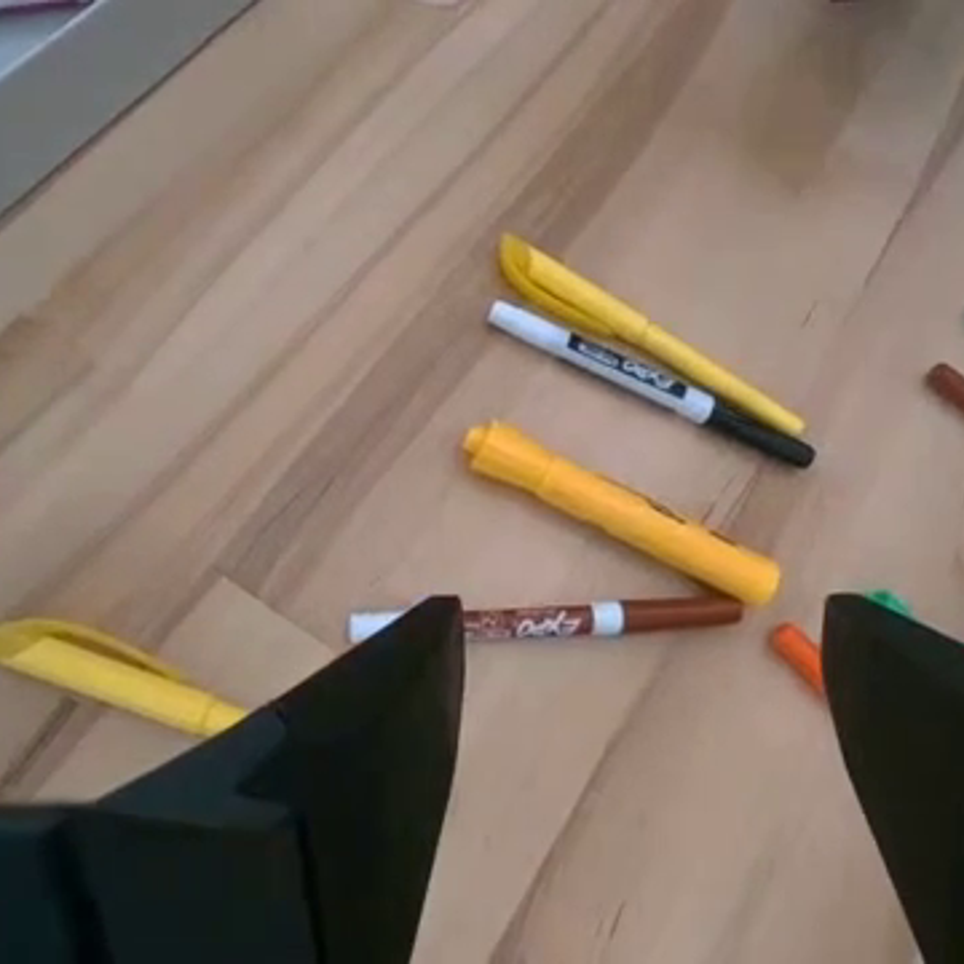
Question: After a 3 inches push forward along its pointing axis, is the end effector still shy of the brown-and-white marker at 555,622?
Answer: Yes.

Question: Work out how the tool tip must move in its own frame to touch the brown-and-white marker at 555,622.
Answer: Left by 0.6 inches, then down by 3.3 inches, then forward by 6.3 inches.

